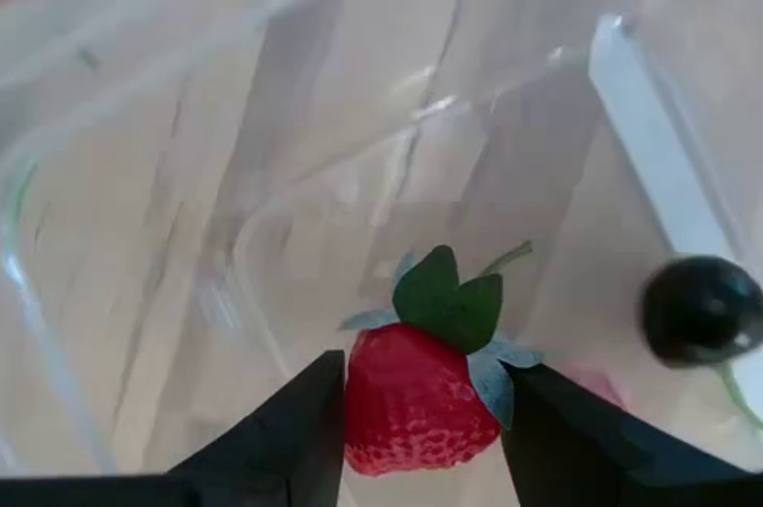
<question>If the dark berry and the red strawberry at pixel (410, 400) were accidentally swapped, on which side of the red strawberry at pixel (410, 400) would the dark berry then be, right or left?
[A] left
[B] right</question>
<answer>A</answer>
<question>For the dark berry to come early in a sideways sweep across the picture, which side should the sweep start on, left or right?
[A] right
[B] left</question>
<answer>A</answer>
